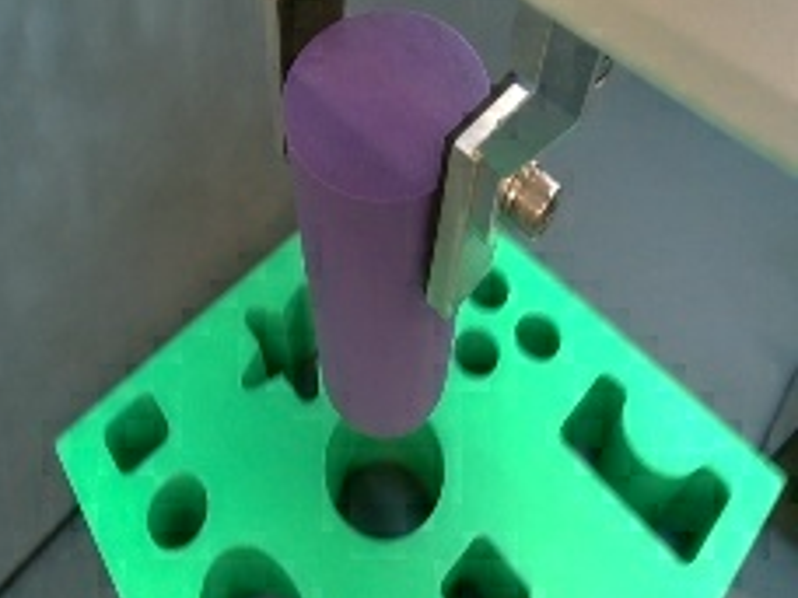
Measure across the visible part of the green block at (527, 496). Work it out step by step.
True size ≈ 29.2 cm
Endpoints: (78, 496), (775, 496)
Size in pixels = 775 - 78 = 697 px
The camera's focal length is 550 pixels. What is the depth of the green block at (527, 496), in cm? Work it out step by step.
Depth = focal length × true size / size in pixels = 550 × 29.2 / 697 = 23.0 cm
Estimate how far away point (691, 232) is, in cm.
35.4
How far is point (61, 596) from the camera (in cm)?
26.9
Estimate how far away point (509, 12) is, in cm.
47.5
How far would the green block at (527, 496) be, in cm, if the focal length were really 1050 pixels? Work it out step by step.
Depth = focal length × true size / size in pixels = 1050 × 29.2 / 697 = 44.0 cm
